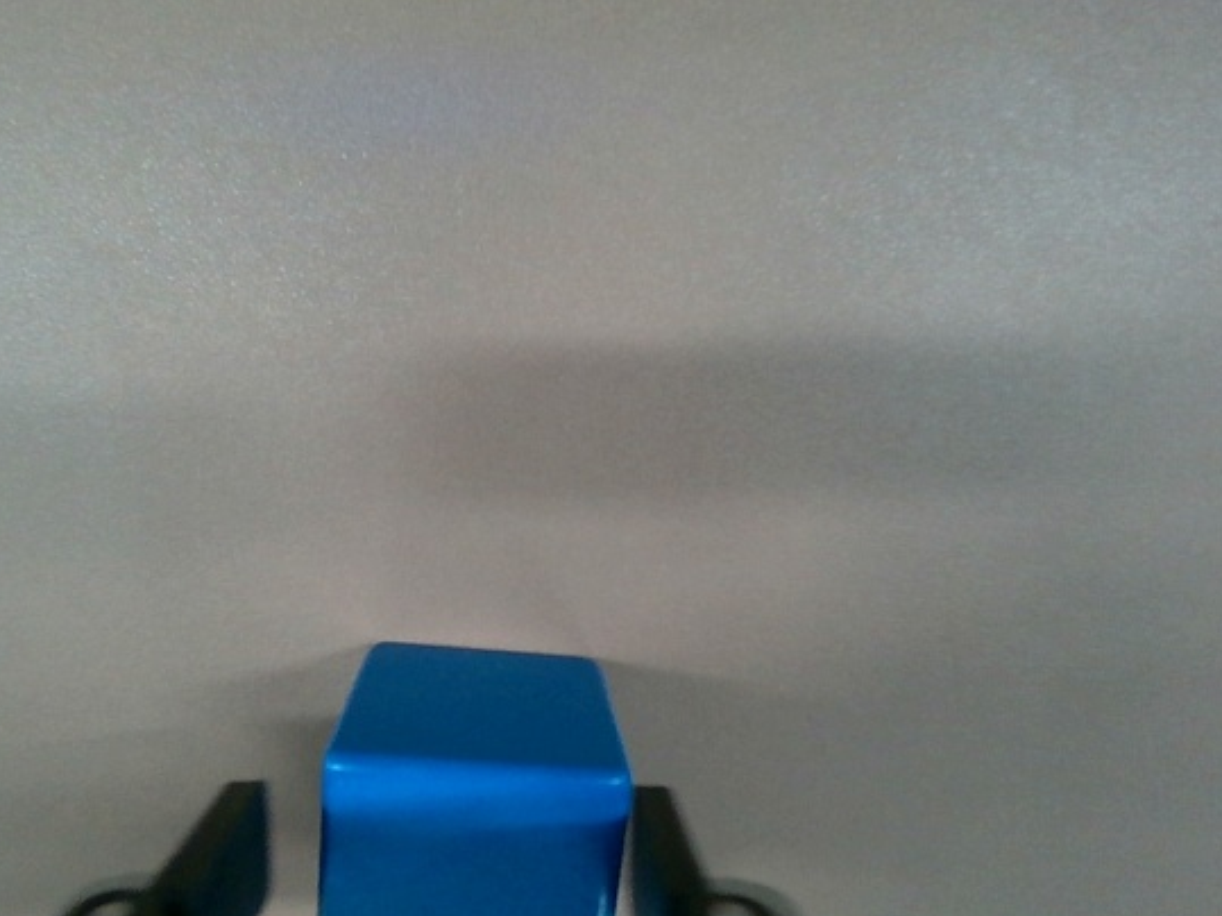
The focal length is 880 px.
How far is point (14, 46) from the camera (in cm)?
15.5
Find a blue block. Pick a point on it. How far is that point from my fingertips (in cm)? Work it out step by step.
Where the fingertips would meet: pixel (455, 828), depth ≈ 16.4 cm
Blue block: pixel (474, 778), depth ≈ 13.7 cm
Forward = object depth − fingertip depth = 13.7 − 16.4 = -2.7 cm
Right of the fingertips ≈ 0.5 cm
Down from the fingertips ≈ -1.8 cm
Distance = √(forward² + right² + down²) = √((-2.7)² + 0.5² + (-1.8)²) = 3.3 cm
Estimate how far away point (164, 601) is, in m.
0.178
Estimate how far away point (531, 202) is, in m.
0.163
